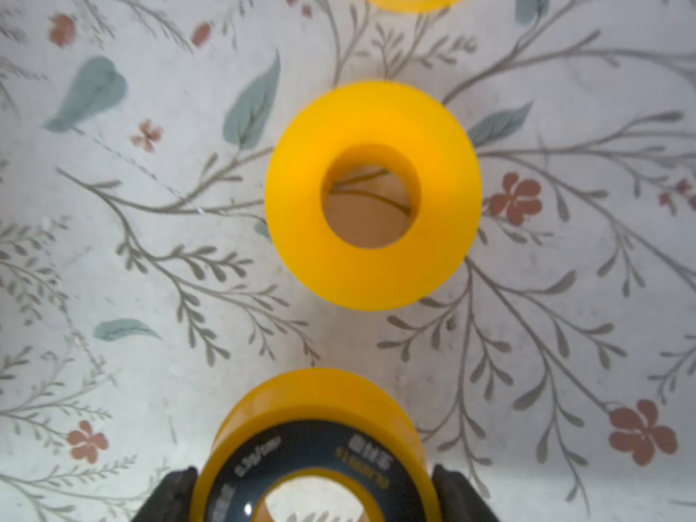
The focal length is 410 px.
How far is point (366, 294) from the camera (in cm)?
11.0
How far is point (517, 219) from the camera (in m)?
0.131
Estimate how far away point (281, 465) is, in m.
0.085
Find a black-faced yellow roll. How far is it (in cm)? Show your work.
Location: (315, 422)
Endpoints: (192, 503), (438, 503)
Apparent size = 438 - 192 = 246 px
True size ≈ 5.1 cm
Depth = focal length · true size / apparent size = 410 · 5.1 / 246 = 8.5 cm
